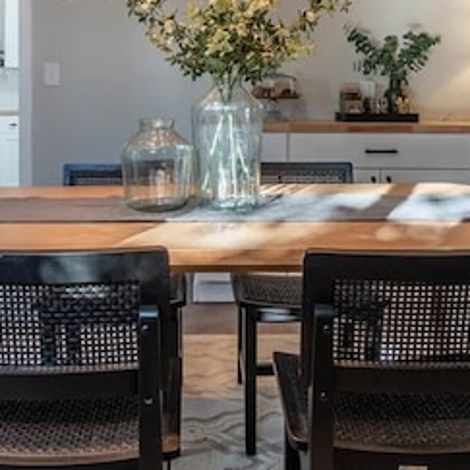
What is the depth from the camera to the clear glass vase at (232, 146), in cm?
171.0
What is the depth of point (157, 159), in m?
1.697
